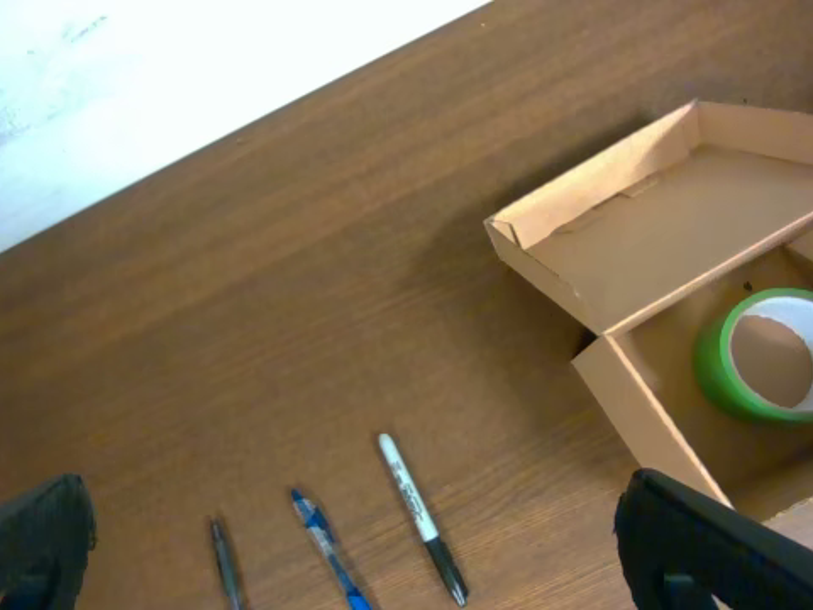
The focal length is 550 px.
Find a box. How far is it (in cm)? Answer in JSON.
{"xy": [729, 205], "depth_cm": 37.4}
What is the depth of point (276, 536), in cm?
44.3
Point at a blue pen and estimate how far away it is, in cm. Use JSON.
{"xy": [312, 517], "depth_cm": 43.7}
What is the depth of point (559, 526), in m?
0.409
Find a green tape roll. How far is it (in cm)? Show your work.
Location: (796, 307)
Edge pixels: (783, 288), (783, 421)
Span in pixels = 421 - 288 = 133 px
Real span ~ 9.1 cm
Depth = focal length * real span / span in pixels = 550 * 9.1 / 133 = 37.6 cm
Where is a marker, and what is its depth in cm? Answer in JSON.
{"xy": [424, 524], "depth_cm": 42.1}
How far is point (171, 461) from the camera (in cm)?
47.5
